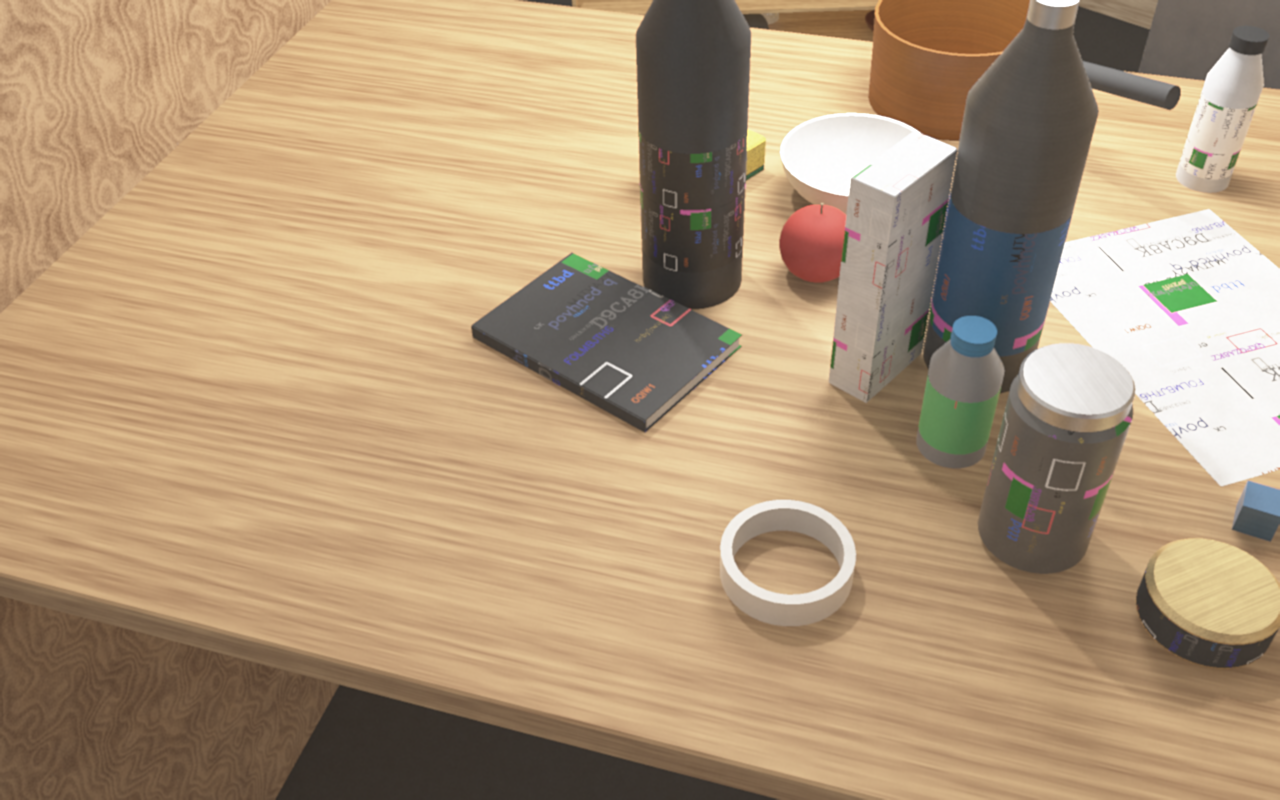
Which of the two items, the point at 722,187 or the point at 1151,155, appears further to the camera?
the point at 1151,155

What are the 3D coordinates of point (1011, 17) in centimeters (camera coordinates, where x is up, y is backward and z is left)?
(40.1, -129.6, -38.9)

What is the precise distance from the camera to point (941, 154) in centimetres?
87.7

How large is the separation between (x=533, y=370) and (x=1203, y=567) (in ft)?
1.692

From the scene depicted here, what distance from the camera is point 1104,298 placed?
1062mm

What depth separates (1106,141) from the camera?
1.242m

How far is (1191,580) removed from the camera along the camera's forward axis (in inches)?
31.37

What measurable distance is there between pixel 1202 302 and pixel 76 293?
98.3 centimetres

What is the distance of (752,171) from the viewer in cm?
120.8

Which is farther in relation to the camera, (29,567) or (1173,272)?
(1173,272)

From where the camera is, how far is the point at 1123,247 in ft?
3.653

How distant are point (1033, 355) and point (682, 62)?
13.09 inches

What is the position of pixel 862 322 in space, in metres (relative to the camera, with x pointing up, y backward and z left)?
(0.058, -0.928, -0.167)

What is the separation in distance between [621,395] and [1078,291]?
0.416m

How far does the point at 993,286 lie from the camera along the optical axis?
907 mm

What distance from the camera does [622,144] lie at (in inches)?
49.63

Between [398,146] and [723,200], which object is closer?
[723,200]

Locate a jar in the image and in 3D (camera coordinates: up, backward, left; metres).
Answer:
[1055,456], at (-0.035, -0.766, -0.257)
